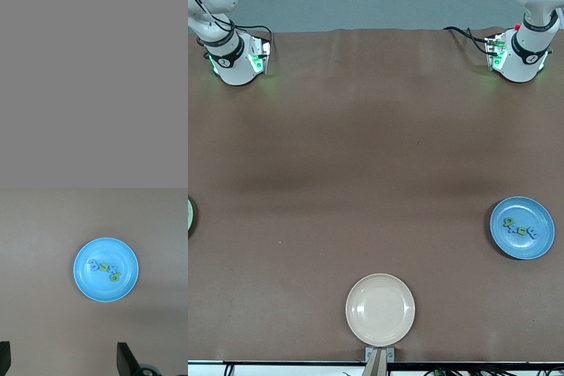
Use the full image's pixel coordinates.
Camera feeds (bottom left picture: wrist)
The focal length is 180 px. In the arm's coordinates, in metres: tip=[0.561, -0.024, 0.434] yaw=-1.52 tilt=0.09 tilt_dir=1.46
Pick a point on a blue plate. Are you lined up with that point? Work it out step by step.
Blue plate: pixel (106, 292)
Spot straight below the gripper: (83, 292)
Error right in the picture ≈ 0.075 m
Error up in the picture ≈ -0.001 m
Picture right, in the arm's axes = (cos(yaw), sin(yaw)) = (cos(-1.52), sin(-1.52)) = (0.051, -0.999)
Picture up, in the arm's axes = (-sin(yaw), cos(yaw)) = (0.999, 0.051)
Move = error right · picture right + error up · picture up = 0.075 · (0.051, -0.999) + (-0.001) · (0.999, 0.051) = (0.003, -0.075) m
Goal = tip + move = (0.561, -0.024) + (0.003, -0.075) = (0.564, -0.099) m
Length of the move = √(0.003² + (-0.075)²) = 0.075 m
Lined up (within 0.02 m)? 0.075 ≥ 0.02, so no
